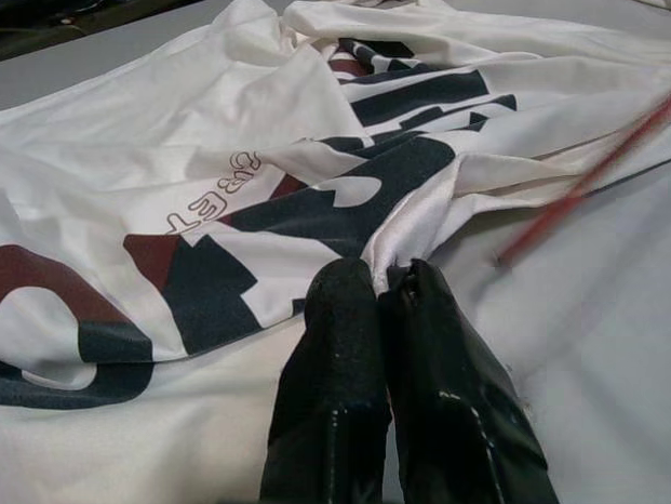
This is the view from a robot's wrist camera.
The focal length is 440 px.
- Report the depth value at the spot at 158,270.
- Around 0.179m.
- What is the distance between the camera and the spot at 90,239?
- Around 0.207m.
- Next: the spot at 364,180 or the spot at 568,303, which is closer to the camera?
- The spot at 568,303.
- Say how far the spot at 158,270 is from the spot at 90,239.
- Around 0.053m.
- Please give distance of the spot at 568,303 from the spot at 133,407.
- Around 0.152m.
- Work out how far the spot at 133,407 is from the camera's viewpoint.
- Around 0.139m.
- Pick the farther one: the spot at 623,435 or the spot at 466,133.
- The spot at 466,133.
